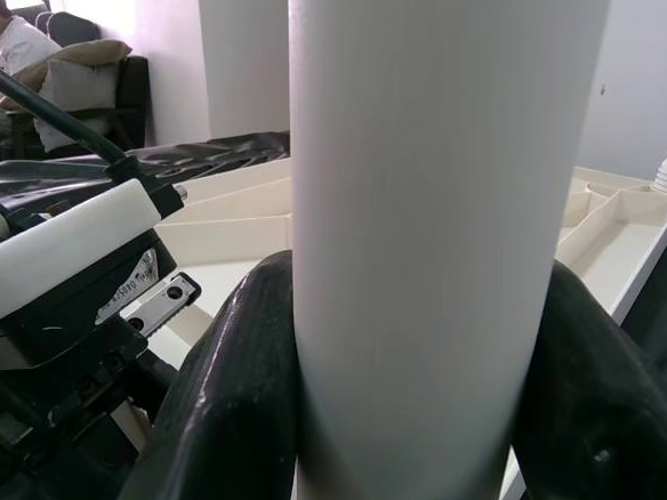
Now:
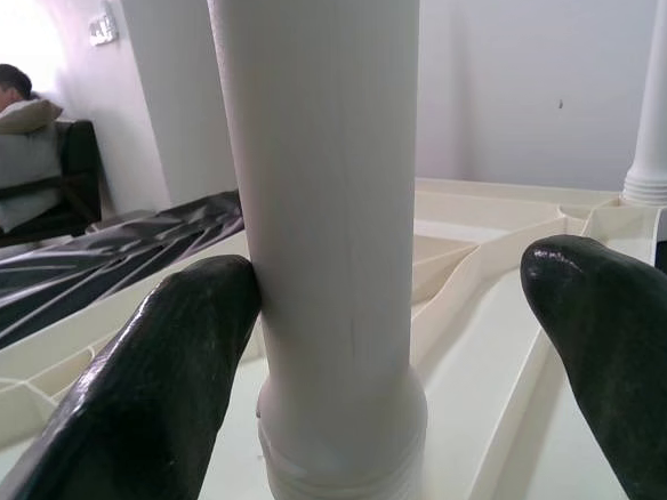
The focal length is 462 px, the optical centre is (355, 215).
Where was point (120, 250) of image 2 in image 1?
[174, 164]
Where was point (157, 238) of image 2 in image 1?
[207, 159]
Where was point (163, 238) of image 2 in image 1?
[214, 159]
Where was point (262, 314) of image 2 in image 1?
on the gripper
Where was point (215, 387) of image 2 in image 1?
on the gripper
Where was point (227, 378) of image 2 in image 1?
on the gripper
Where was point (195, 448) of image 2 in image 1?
on the gripper
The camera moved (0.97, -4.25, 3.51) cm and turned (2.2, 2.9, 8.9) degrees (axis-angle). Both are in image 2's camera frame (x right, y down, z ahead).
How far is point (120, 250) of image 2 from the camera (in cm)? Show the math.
Same point in image 1: (174, 164)
Lens distortion: small
Without the rotation = (174, 164) rotated by (-2.2, -2.9, -8.9) degrees = (143, 212)
Shift in y = 212 - 250 = -38 px
Pixels from centre = 212 - 215 = -3 px
Depth = (focal length * move down - pixels from centre * move ahead) / shift = (462 * (-4.25) - (-3) * 3.51) / (-38) = (-1963.5 - (-10.53)) / (-38) = -1952.97 / (-38) = 51.4 cm
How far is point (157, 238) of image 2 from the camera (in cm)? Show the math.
Same point in image 1: (207, 159)
Lens distortion: small
Without the rotation = (207, 159) rotated by (-2.2, -2.9, -8.9) degrees = (176, 202)
Shift in y = 202 - 238 = -36 px
Pixels from centre = 202 - 215 = -13 px
Depth = (focal length * move down - pixels from centre * move ahead) / shift = (462 * (-4.25) - (-13) * 3.51) / (-36) = (-1963.5 - (-45.63)) / (-36) = -1917.87 / (-36) = 53.3 cm
